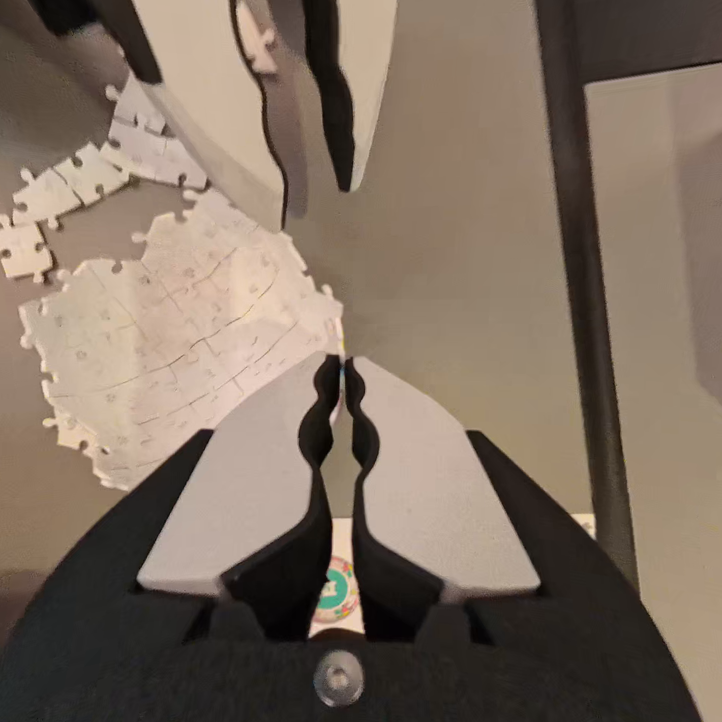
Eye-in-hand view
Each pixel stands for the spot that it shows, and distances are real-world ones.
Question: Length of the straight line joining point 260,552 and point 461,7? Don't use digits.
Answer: thirty-one centimetres

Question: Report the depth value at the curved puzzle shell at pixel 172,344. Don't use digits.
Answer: twenty-two centimetres

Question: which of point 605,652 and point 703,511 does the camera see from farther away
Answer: point 703,511

